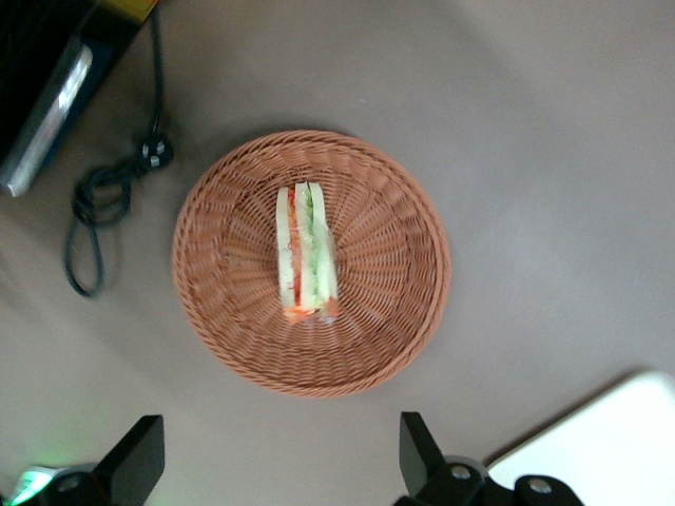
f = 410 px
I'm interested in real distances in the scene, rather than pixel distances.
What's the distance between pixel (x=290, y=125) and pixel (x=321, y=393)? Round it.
12 inches

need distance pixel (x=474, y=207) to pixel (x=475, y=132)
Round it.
3 inches

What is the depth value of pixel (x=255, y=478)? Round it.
22 inches

